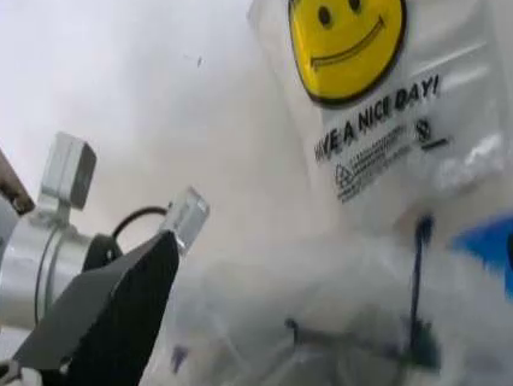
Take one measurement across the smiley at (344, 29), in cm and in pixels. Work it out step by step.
Real size: about 13.8 cm
Edge pixels: (292, 37), (406, 20)
Size in pixels = sqrt((406 - 292)^2 + (37 - 20)^2) = 115 px
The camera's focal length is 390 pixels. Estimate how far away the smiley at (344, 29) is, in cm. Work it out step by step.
Depth = focal length * real size / size in pixels = 390 * 13.8 / 115 = 46.8 cm
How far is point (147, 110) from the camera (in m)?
0.654
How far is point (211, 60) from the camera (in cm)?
57.8
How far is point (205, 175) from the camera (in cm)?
66.7
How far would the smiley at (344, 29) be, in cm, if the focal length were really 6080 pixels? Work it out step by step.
Depth = focal length * real size / size in pixels = 6080 * 13.8 / 115 = 729.6 cm
